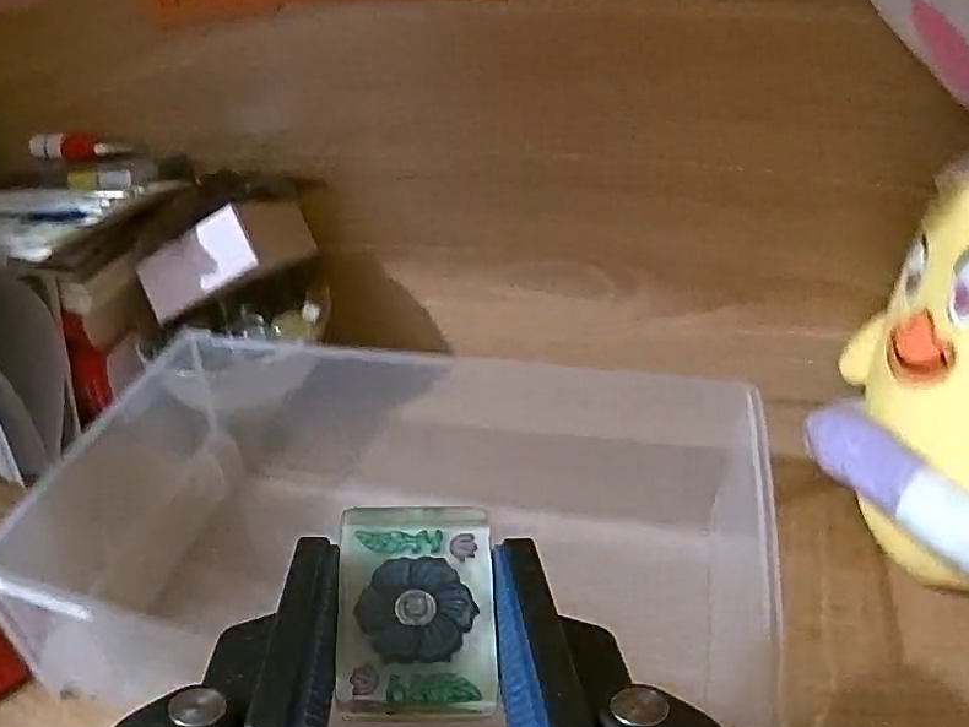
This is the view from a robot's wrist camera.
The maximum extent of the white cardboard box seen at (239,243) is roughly 9.6 cm.
